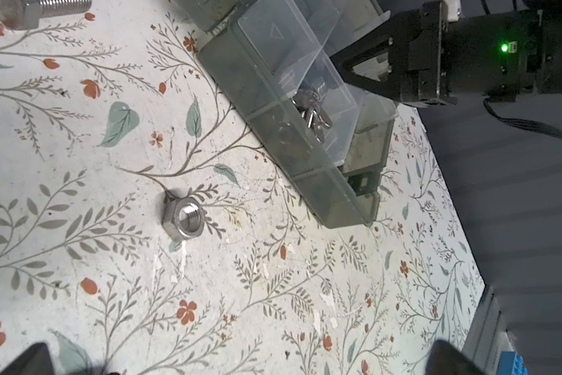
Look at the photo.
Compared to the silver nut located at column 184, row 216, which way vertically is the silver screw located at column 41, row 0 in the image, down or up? up
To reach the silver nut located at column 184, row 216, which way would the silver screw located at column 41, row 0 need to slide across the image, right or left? right
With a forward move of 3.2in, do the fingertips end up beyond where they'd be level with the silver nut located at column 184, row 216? no
